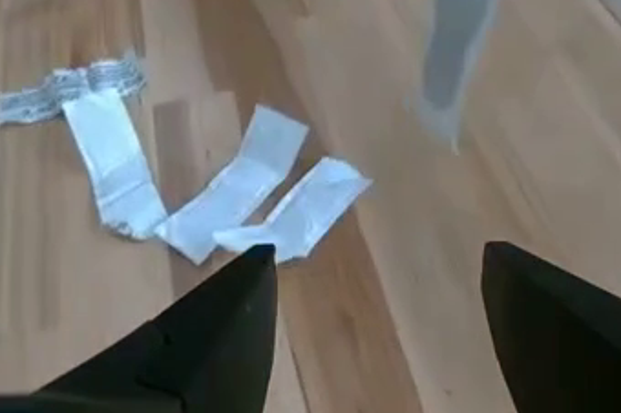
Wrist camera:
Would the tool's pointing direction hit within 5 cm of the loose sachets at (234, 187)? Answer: No.
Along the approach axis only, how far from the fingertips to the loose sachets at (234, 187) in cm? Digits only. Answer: 16.8
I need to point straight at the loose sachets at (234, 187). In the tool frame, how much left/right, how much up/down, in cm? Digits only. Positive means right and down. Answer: (-5.9, 5.6)
